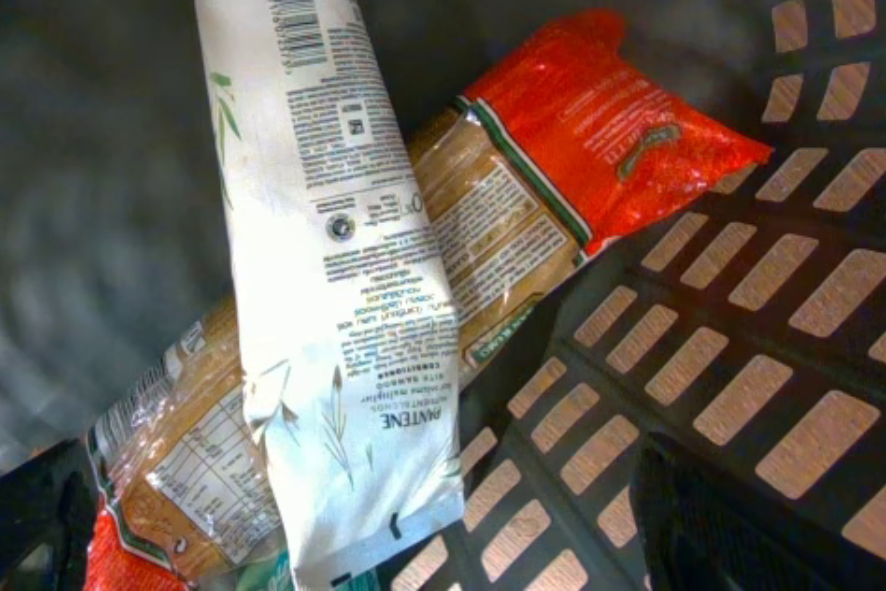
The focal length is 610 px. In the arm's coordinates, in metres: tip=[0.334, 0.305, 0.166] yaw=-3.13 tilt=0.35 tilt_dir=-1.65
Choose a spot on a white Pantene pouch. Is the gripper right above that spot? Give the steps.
White Pantene pouch: pixel (329, 273)
Where the gripper would land: (355, 338)
Gap right in the picture ~ -0.007 m
Gap up in the picture ~ 0.019 m
Picture right, in the arm's axes = (cos(yaw), sin(yaw)) = (cos(-3.13), sin(-3.13)) = (-1.000, -0.012)
Picture up, in the arm's axes = (-sin(yaw), cos(yaw)) = (0.012, -1.000)
Move = gap right * picture right + gap up * picture up = -0.007 * (-1.000, -0.012) + 0.019 * (0.012, -1.000) = (0.007, -0.019) m
Target = tip + move = (0.334, 0.305) + (0.007, -0.019) = (0.341, 0.286) m
Distance to move = sqrt(0.007**2 + (-0.019)**2) = 0.02025 m
Lined up (within 0.02 m)? 0.02025 >= 0.02, so no
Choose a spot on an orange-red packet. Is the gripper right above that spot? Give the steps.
Orange-red packet: pixel (554, 161)
Where the gripper would land: (355, 338)
Gap right in the picture ~ 0.063 m
Gap up in the picture ~ 0.053 m
Picture right, in the arm's axes = (cos(yaw), sin(yaw)) = (cos(-3.13), sin(-3.13)) = (-1.000, -0.012)
Picture up, in the arm's axes = (-sin(yaw), cos(yaw)) = (0.012, -1.000)
Move = gap right * picture right + gap up * picture up = 0.063 * (-1.000, -0.012) + 0.053 * (0.012, -1.000) = (-0.062, -0.054) m
Target = tip + move = (0.334, 0.305) + (-0.062, -0.054) = (0.272, 0.251) m
Distance to move = sqrt((-0.062)**2 + (-0.054)**2) = 0.082 m
Lined up (within 0.02 m)? 0.082 >= 0.02, so no
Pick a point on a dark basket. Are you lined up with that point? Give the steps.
Dark basket: pixel (815, 386)
Where the gripper would land: (355, 338)
Gap right in the picture ~ 0.108 m
Gap up in the picture ~ -0.001 m
Picture right, in the arm's axes = (cos(yaw), sin(yaw)) = (cos(-3.13), sin(-3.13)) = (-1.000, -0.012)
Picture up, in the arm's axes = (-sin(yaw), cos(yaw)) = (0.012, -1.000)
Move = gap right * picture right + gap up * picture up = 0.108 * (-1.000, -0.012) + (-0.001) * (0.012, -1.000) = (-0.108, 0.000) m
Target = tip + move = (0.334, 0.305) + (-0.108, 0.000) = (0.226, 0.305) m
Distance to move = sqrt((-0.108)**2 + 0.000**2) = 0.108 m
Lined up (within 0.02 m)? 0.108 >= 0.02, so no
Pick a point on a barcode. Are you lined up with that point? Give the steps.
Barcode: pixel (298, 12)
Where the gripper would land: (355, 338)
Gap right in the picture ~ -0.016 m
Gap up in the picture ~ 0.094 m
Picture right, in the arm's axes = (cos(yaw), sin(yaw)) = (cos(-3.13), sin(-3.13)) = (-1.000, -0.012)
Picture up, in the arm's axes = (-sin(yaw), cos(yaw)) = (0.012, -1.000)
Move = gap right * picture right + gap up * picture up = -0.016 * (-1.000, -0.012) + 0.094 * (0.012, -1.000) = (0.017, -0.094) m
Target = tip + move = (0.334, 0.305) + (0.017, -0.094) = (0.351, 0.211) m
Distance to move = sqrt(0.017**2 + (-0.094)**2) = 0.096 m
Lined up (within 0.02 m)? 0.096 >= 0.02, so no
